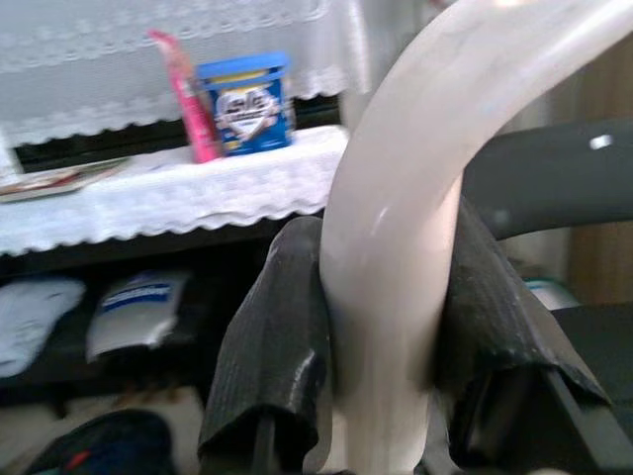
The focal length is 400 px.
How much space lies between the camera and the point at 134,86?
88.5 cm

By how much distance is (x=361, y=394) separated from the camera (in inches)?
2.85

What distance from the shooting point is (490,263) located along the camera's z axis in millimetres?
64

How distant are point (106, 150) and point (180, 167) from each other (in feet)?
1.168

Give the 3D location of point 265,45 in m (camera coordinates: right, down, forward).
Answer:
(-0.113, -0.401, 0.850)

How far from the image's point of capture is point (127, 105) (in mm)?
897

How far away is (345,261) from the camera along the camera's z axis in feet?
0.203

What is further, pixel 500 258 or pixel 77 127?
pixel 77 127

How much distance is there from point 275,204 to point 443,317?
25.68 inches

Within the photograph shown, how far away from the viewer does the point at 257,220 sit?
723mm

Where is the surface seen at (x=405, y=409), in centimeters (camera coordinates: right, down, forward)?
(1.6, 3.3, 7.4)

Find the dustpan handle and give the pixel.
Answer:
(397, 266)

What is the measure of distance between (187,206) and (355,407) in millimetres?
685

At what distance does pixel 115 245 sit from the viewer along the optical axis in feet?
2.471

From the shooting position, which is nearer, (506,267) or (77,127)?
(506,267)

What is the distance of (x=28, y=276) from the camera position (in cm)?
85.4

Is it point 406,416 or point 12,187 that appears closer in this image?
point 406,416

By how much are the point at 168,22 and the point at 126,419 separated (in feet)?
2.753
